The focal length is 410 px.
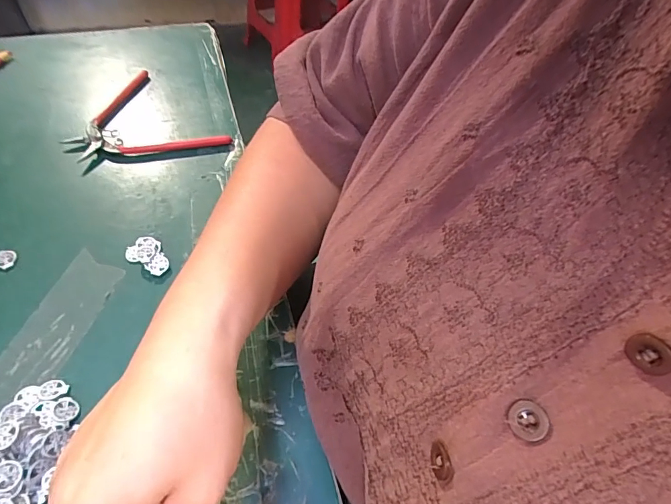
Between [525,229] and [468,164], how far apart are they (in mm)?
33

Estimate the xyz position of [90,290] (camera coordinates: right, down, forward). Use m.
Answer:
(-0.180, 0.029, 0.300)

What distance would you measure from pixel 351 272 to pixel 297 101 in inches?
5.15

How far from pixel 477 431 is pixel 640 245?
0.264ft

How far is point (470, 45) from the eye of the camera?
16.8 centimetres

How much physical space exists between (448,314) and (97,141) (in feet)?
1.192

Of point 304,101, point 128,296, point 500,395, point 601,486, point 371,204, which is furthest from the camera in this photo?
point 128,296

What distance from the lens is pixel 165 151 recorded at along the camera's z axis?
15.21 inches

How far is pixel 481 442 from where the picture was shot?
0.145m

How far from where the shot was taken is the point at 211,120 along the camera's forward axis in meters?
0.431

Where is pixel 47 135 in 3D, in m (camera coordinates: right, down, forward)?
(-0.276, -0.111, 0.387)

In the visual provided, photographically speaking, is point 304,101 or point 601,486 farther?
point 304,101

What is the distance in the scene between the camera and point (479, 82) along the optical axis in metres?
0.164

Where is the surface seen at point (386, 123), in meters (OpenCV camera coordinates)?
(0.027, -0.068, 0.217)

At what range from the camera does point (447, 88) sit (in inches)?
6.90

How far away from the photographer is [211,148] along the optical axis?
0.398 metres

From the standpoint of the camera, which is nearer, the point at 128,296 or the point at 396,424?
the point at 396,424

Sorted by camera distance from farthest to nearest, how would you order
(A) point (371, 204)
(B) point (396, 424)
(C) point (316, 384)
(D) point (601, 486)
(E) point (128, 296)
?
(E) point (128, 296), (C) point (316, 384), (A) point (371, 204), (B) point (396, 424), (D) point (601, 486)

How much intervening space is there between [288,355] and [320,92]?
177mm

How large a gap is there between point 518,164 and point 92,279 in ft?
0.977

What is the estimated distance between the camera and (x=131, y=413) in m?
0.156

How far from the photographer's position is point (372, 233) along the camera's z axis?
0.189 meters

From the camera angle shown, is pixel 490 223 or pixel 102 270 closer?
pixel 490 223
